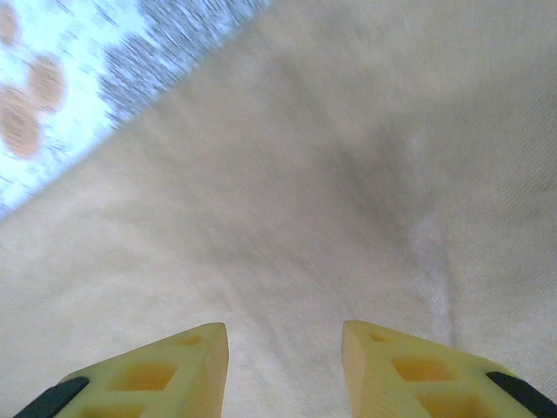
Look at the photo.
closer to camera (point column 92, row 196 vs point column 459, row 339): point column 459, row 339
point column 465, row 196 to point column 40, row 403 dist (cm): 13.8
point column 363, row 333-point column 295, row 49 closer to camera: point column 363, row 333
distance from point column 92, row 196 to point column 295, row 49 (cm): 15.0
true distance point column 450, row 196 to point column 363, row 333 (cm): 7.6
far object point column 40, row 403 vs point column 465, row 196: point column 465, row 196
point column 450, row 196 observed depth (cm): 13.1
